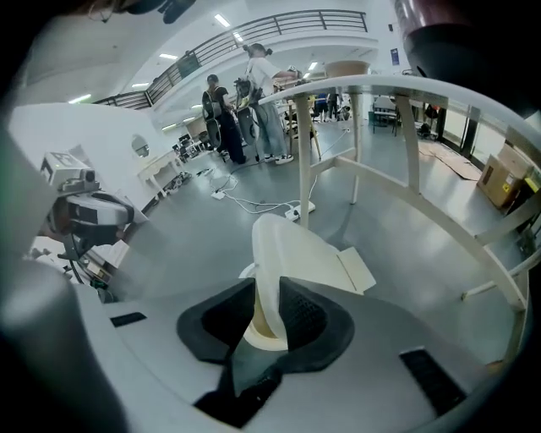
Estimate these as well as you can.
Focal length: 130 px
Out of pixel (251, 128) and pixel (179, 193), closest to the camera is pixel (251, 128).
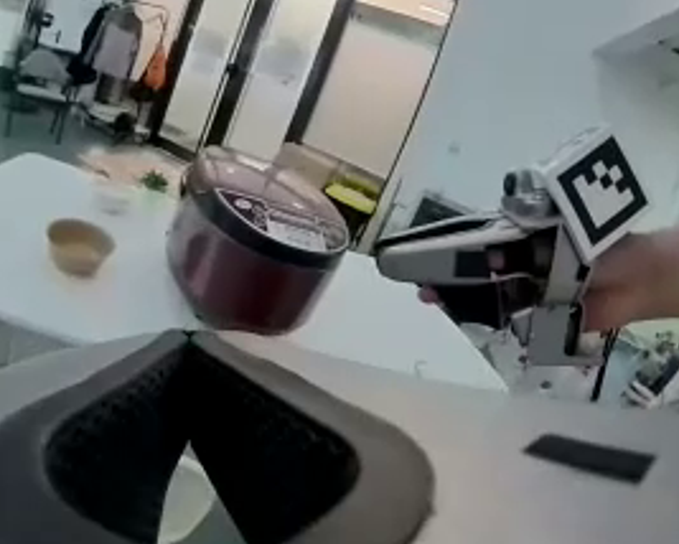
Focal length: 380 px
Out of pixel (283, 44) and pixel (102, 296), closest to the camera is pixel (102, 296).
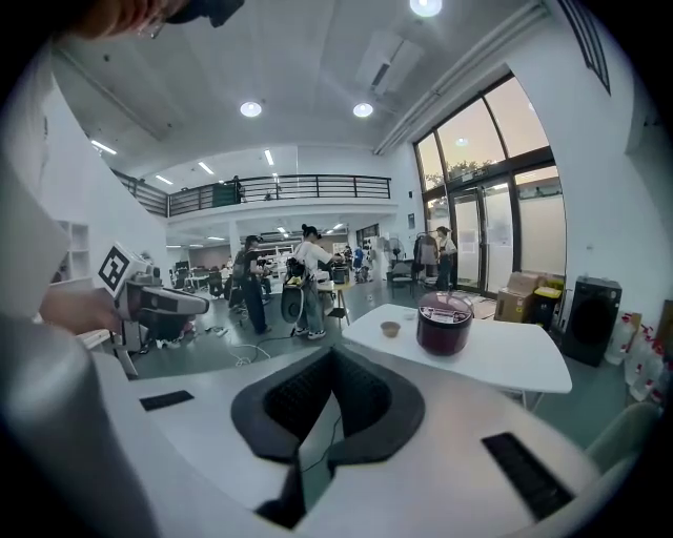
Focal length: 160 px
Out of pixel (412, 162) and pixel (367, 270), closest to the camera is pixel (412, 162).
